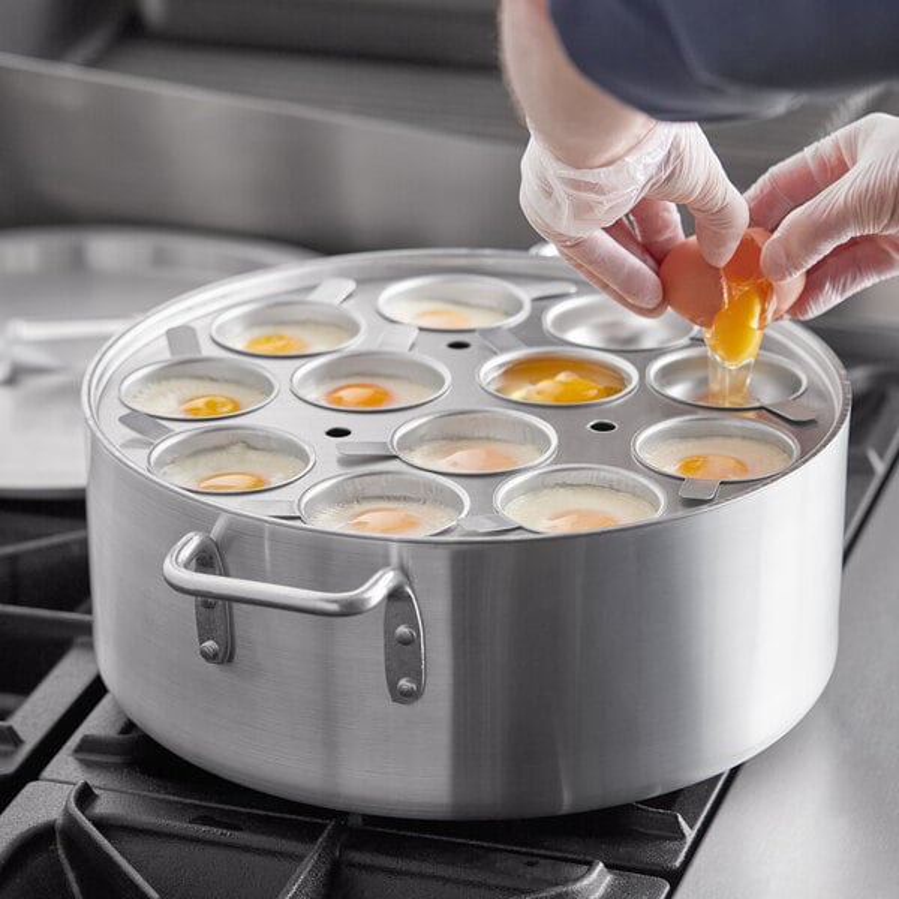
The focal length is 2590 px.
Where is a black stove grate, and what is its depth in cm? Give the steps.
Pixel: (558, 835)
Edges: (60, 757), (695, 841)
Apparent size = sqrt((695 - 60)^2 + (841 - 757)^2) = 641 px
Physical size: about 28.6 cm
Depth = focal length * physical size / apparent size = 2590 * 28.6 / 641 = 115.6 cm
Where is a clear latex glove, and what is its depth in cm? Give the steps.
Pixel: (634, 212)
Edges: (529, 218), (745, 203)
Apparent size = sqrt((745 - 529)^2 + (218 - 203)^2) = 217 px
Physical size: about 9.9 cm
Depth = focal length * physical size / apparent size = 2590 * 9.9 / 217 = 118.2 cm
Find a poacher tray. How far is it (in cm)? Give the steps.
Pixel: (457, 382)
Edges: (98, 370), (841, 400)
Apparent size = sqrt((841 - 98)^2 + (400 - 370)^2) = 744 px
Physical size: about 37.1 cm
Depth = focal length * physical size / apparent size = 2590 * 37.1 / 744 = 129.2 cm
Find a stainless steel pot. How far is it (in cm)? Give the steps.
Pixel: (462, 604)
Edges: (96, 580), (833, 610)
Apparent size = sqrt((833 - 96)^2 + (610 - 580)^2) = 738 px
Physical size: about 31.4 cm
Depth = focal length * physical size / apparent size = 2590 * 31.4 / 738 = 110.2 cm
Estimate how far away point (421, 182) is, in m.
1.698
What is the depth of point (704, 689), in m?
1.117
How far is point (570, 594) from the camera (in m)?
1.073
